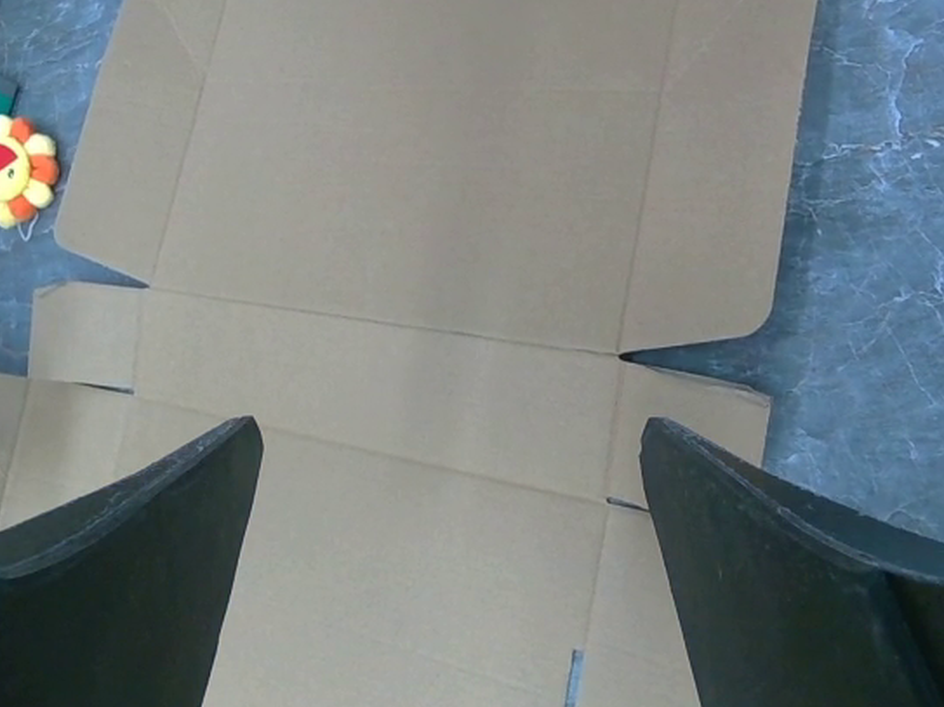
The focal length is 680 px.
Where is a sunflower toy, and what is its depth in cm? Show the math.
Pixel: (11, 167)
Edges: (9, 117), (9, 226)
Span in pixels = 226 - 117 = 109 px
Actual span: about 6.6 cm
Distance = focal length * actual span / span in pixels = 680 * 6.6 / 109 = 41.2 cm
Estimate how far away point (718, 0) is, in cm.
28.9
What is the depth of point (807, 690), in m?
0.081
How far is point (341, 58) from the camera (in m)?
0.351
